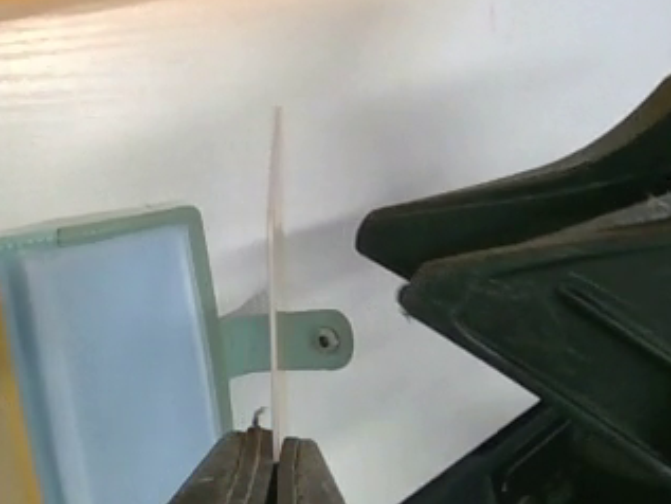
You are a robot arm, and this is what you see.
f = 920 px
**Which one is closer to the lens, the point at (307, 26) or the point at (456, 153), in this image?**
The point at (307, 26).

**Which one is closer to the lens, the point at (157, 471) or the point at (494, 37), in this image?**
The point at (157, 471).

**Which one is closer to the lens, the point at (655, 286) or the point at (210, 126), in this image?**
The point at (655, 286).

**Estimate the distance between the camera and the point at (49, 473). A rough figure will do.**
26 cm.

